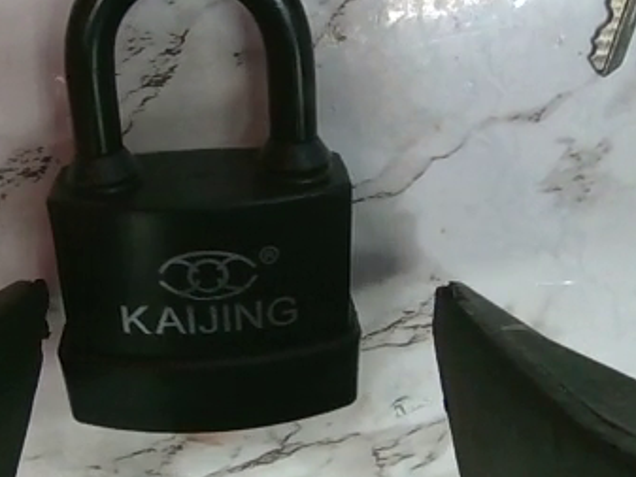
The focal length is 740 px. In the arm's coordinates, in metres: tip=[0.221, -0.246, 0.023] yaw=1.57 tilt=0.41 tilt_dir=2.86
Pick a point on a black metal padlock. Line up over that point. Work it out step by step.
Black metal padlock: at (204, 257)
Going straight down, the gripper lands at: (239, 298)
Offset right in the picture ≈ -0.007 m
Offset up in the picture ≈ 0.020 m
Picture right, in the arm's axes = (cos(yaw), sin(yaw)) = (cos(1.57), sin(1.57)) = (0.001, 1.000)
Picture up, in the arm's axes = (-sin(yaw), cos(yaw)) = (-1.000, 0.001)
Move = offset right * picture right + offset up * picture up = -0.007 * (0.001, 1.000) + 0.020 * (-1.000, 0.001) = (-0.020, -0.007) m
New position = tip + move = (0.221, -0.246) + (-0.020, -0.007) = (0.201, -0.253) m
Length of the move = sqrt((-0.020)^2 + (-0.007)^2) = 0.021 m
Lined up already (within 0.02 m)? 0.021 >= 0.02, so no
